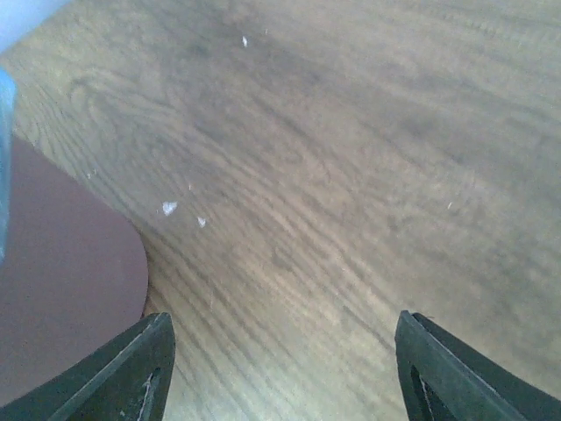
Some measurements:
The bin at (61, 299) is how far from point (346, 140)? Report lengths in cm. Roughly is fine. Use a full sentence. distance from point (346, 140) to the bin at (61, 299) is roughly 26 cm
How far is the bin at (61, 299) from where the picture was taken? Report lengths in cm. Roughly is fine. Use a full sentence. The distance from the camera to the bin at (61, 299) is 19 cm.
Is point (436, 365) out past 17 cm from the camera? (Y/N) N
How far into the scene is point (340, 55), counting from the camera? Report lengths in cm. Roughly is fine. Use a full sentence. From the lens, point (340, 55) is about 37 cm away.
Please verify whether the lens is less than 20 cm from point (346, 140). (Y/N) N
What's the range from the camera to point (547, 49)? Report lengths in cm. Roughly is fine. Use a full sentence. Point (547, 49) is at a depth of 31 cm.
Estimate, in the real 3D scene, the distance from point (472, 124) to point (547, 49). Report lengths in cm. Roughly is fine. Use a full sentence. The segment joining point (472, 124) and point (547, 49) has a length of 11 cm.
